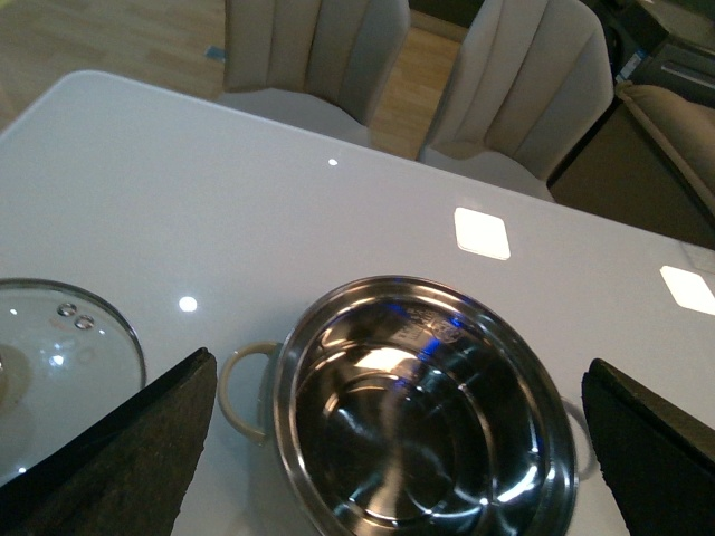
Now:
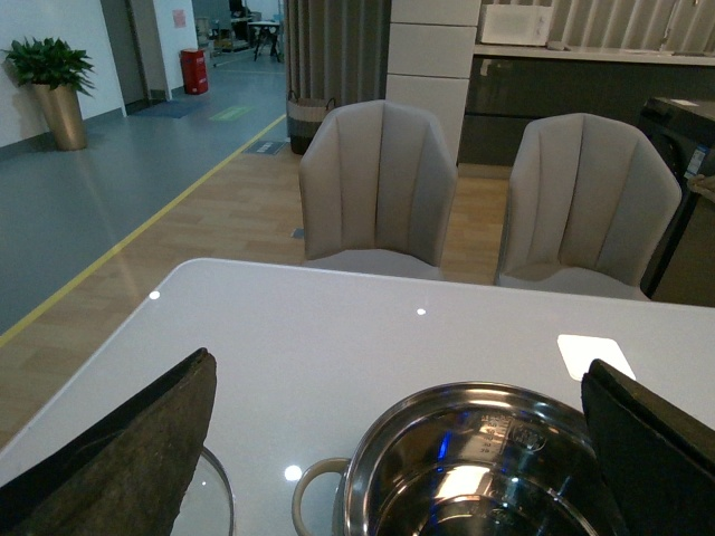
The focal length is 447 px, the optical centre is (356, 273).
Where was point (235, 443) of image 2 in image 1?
[147, 300]
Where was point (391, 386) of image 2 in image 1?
[316, 256]
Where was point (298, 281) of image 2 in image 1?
[221, 123]
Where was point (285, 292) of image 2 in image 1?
[205, 133]
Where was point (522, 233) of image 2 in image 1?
[458, 107]
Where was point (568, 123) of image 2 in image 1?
out of view
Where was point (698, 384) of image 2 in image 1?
[582, 286]
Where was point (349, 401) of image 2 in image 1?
[271, 267]
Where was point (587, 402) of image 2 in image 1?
on the gripper
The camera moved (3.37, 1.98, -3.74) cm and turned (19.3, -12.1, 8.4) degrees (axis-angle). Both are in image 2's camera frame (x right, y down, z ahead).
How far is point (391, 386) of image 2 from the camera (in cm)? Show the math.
In image 1: (316, 256)
Lens distortion: small
With the camera's turn undone = (316, 256) rotated by (-19.3, 12.1, -8.4) degrees = (421, 410)
Parallax in x = 421 − 391 = 30 px
Pixels from centre = 421 − 356 = 65 px
Depth = (focal length × move right − pixels from centre × move ahead) ÷ parallax = (447 × 3.37 − 65 × (-3.74)) ÷ 30 = (1506.39 − (-243.1)) ÷ 30 = 1749.49 ÷ 30 = 58.3 cm
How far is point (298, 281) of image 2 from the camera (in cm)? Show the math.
In image 1: (221, 123)
Lens distortion: small
With the camera's turn undone = (221, 123) rotated by (-19.3, 12.1, -8.4) degrees = (315, 294)
Parallax in x = 315 − 298 = 17 px
Pixels from centre = 315 − 356 = -41 px
Depth = (focal length × move right − pixels from centre × move ahead) ÷ parallax = (447 × 3.37 − (-41) × (-3.74)) ÷ 17 = (1506.39 − 153.34) ÷ 17 = 1353.05 ÷ 17 = 79.6 cm
